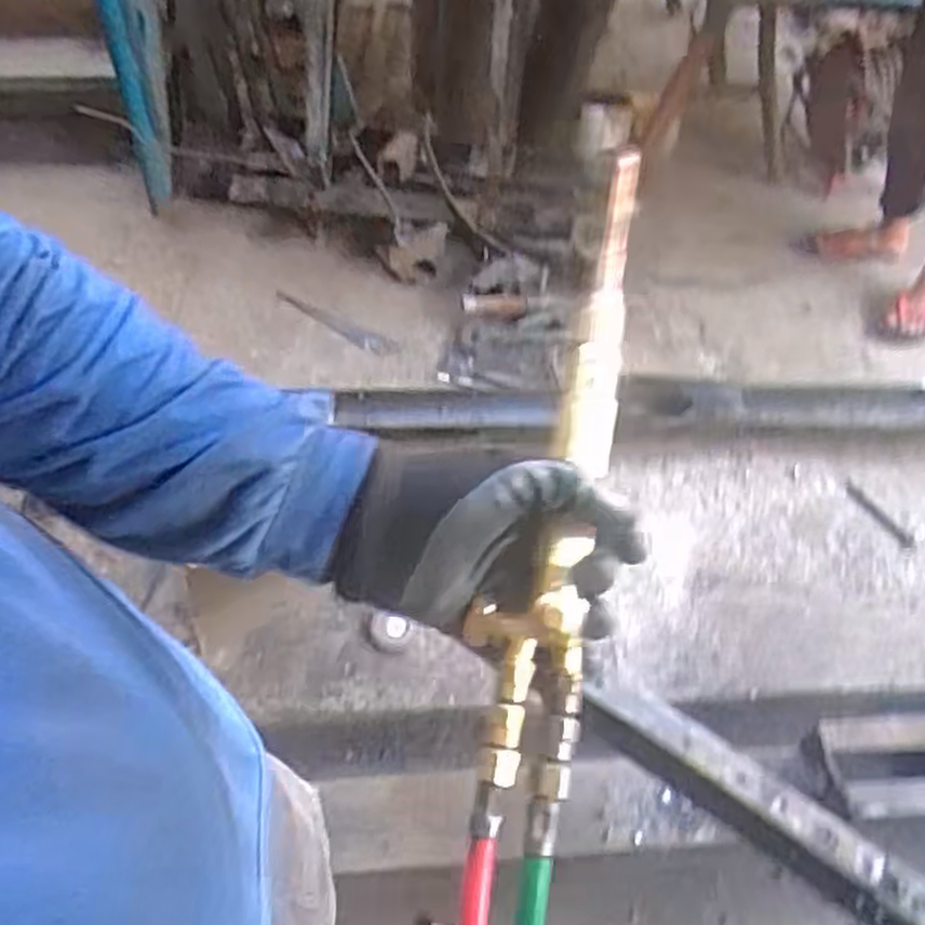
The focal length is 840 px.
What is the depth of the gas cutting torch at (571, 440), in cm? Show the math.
Edges: (633, 148), (500, 825)
Actual size ≈ 37.1 cm
Size in pixels = sqrt((633 - 500)^2 + (825 - 148)^2) = 690 px
Distance from the camera = focal length * actual size / size in pixels = 840 * 37.1 / 690 = 45.2 cm
